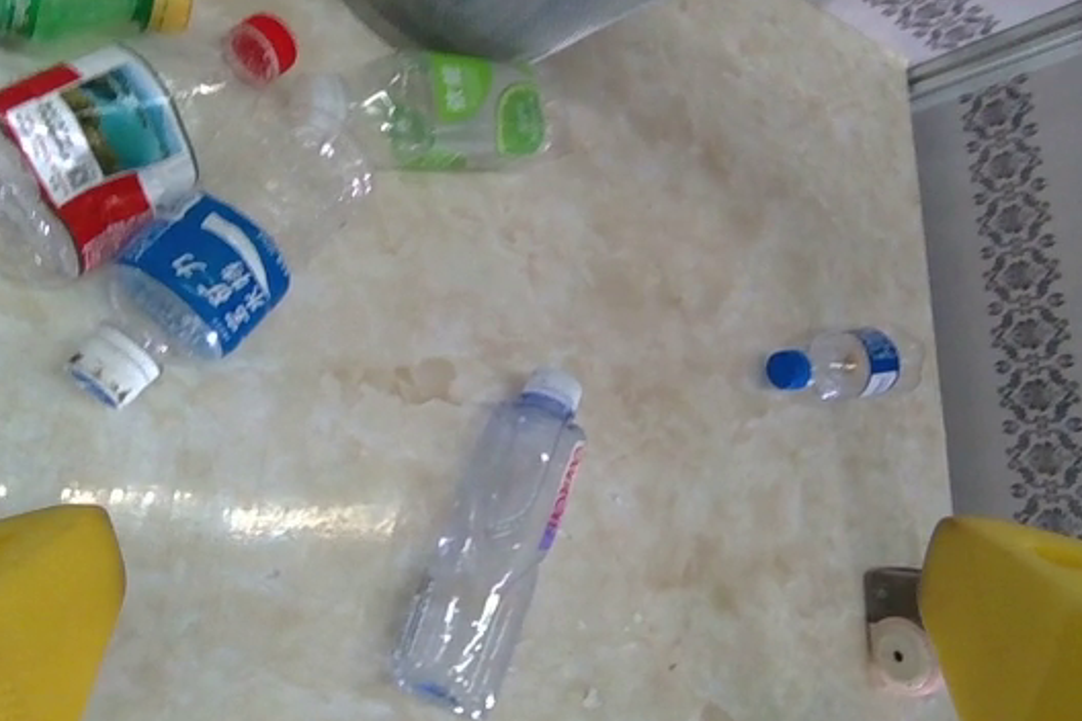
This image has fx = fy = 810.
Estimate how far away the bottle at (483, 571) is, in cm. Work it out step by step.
Actual span ~ 17.9 cm
Edges: (436, 701), (557, 370)
Span in pixels = sqrt((557 - 436)**2 + (701 - 370)**2) = 352 px
Depth = focal length * actual span / span in pixels = 810 * 17.9 / 352 = 41.2 cm
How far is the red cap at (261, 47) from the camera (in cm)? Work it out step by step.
Actual span ~ 3.1 cm
Edges: (239, 25), (286, 71)
Span in pixels = sqrt((286 - 239)**2 + (71 - 25)**2) = 66 px
Depth = focal length * actual span / span in pixels = 810 * 3.1 / 66 = 38.0 cm
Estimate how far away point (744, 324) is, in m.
0.637
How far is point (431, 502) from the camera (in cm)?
44.2
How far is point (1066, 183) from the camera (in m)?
0.786
